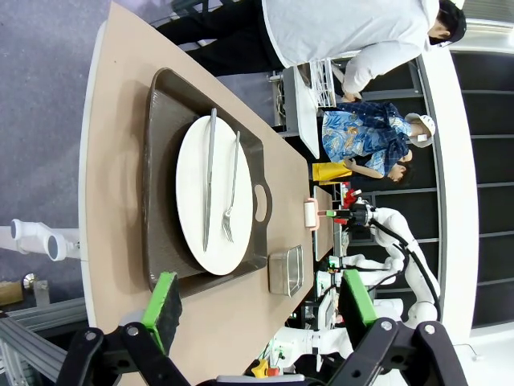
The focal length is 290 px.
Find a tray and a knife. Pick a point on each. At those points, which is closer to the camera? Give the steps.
Tray: pixel (175, 104), depth ≈ 39.6 cm
Knife: pixel (213, 112), depth ≈ 44.1 cm
Comparison: 39.6 < 44.1
Answer: tray
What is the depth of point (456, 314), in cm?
359.6
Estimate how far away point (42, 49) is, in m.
0.866
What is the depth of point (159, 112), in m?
0.362
